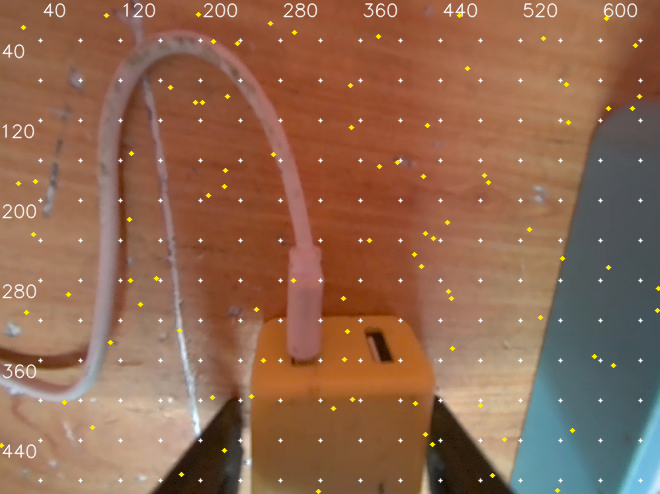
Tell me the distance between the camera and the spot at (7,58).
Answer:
That's 0.060 m.
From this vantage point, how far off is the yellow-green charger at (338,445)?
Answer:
Approximately 0.071 m.
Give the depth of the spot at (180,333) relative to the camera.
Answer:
Roughly 0.086 m.
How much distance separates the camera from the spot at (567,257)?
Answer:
Maybe 0.089 m.
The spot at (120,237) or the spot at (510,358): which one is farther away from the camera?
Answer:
That's the spot at (510,358).
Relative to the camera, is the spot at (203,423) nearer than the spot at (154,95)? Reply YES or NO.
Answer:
NO.
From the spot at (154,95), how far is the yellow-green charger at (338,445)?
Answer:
They're about 0.080 m apart.
